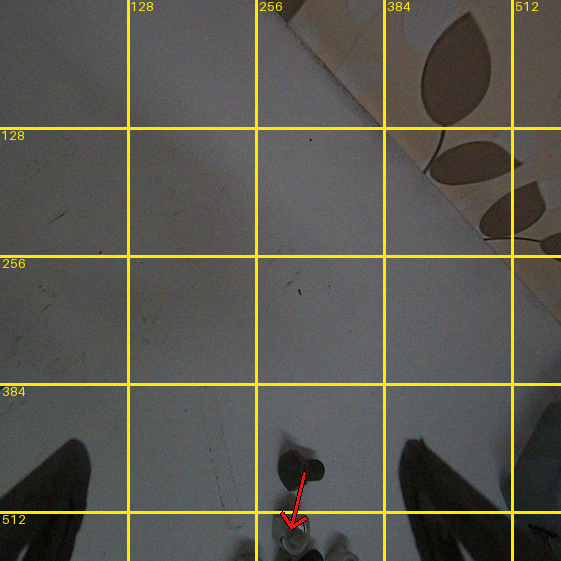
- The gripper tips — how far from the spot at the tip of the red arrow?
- Something like 16.9 cm.
